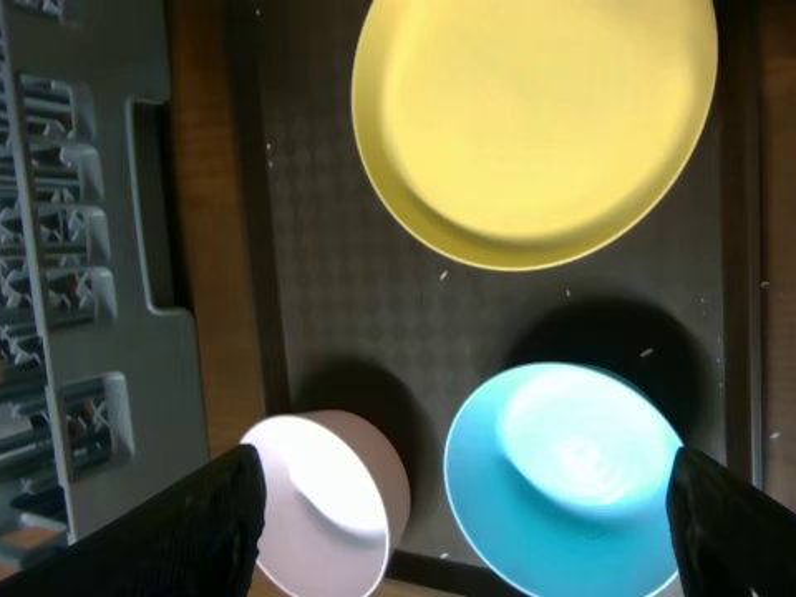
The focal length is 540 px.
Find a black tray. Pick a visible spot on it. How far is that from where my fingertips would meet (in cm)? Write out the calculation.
Where the fingertips would meet: at (458, 493), depth ≈ 9.5 cm
Black tray: at (403, 332), depth ≈ 32.7 cm
Ahead = object depth - fingertip depth = 32.7 - 9.5 = 23.2 cm
Right of the fingertips ≈ -3.3 cm
Down from the fingertips ≈ -1.3 cm
Distance = √(ahead² + right² + down²) = √(23.2² + (-3.3)² + (-1.3)²) = 23.5 cm
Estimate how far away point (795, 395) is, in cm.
24.5
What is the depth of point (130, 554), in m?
0.070
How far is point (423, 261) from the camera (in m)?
0.316
